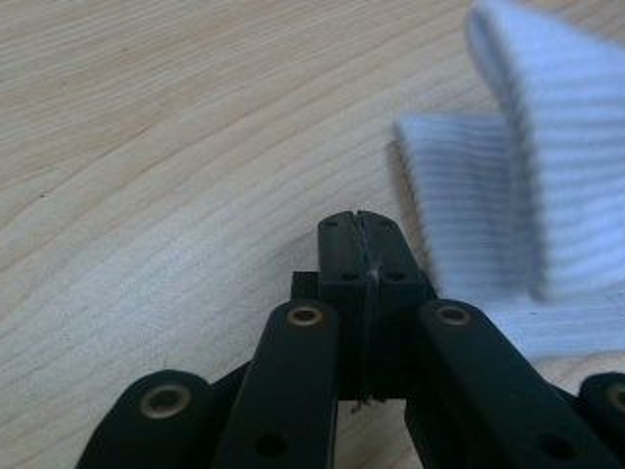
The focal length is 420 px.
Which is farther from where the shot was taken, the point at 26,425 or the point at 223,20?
the point at 223,20

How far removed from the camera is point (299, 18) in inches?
5.94

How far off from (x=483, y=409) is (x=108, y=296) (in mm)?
95

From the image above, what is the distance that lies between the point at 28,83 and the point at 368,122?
0.376 feet

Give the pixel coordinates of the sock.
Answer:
(584,167)

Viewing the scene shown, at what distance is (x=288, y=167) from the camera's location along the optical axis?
12.6 cm

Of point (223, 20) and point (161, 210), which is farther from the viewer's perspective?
point (223, 20)

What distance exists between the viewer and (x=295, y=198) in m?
0.122

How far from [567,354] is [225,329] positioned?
8.4 cm

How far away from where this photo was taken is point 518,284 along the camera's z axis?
9.6cm

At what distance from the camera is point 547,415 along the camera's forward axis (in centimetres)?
5.1

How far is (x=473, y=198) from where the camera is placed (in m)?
0.118

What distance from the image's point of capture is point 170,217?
0.120 m

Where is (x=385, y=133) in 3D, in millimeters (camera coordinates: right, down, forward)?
(22, -31, 130)

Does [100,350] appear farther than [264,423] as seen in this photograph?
Yes

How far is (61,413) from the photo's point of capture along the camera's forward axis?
3.89 inches

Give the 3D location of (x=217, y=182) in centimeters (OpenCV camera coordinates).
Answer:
(-2.8, -1.5, 12.4)

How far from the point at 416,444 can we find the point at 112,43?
156 mm
